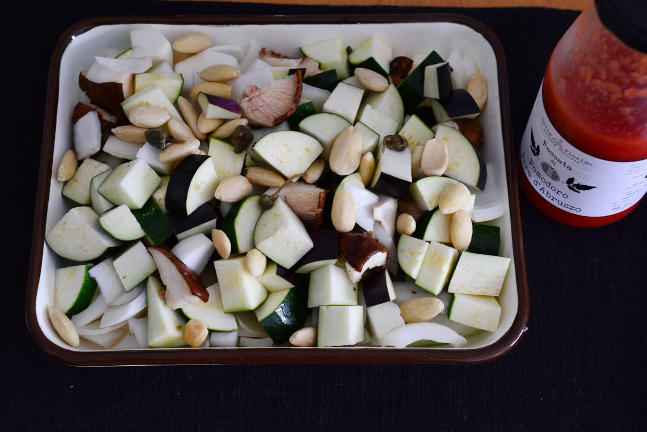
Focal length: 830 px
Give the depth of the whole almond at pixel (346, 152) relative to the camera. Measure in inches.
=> 17
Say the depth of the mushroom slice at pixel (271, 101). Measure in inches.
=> 18
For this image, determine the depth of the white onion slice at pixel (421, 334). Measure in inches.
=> 16
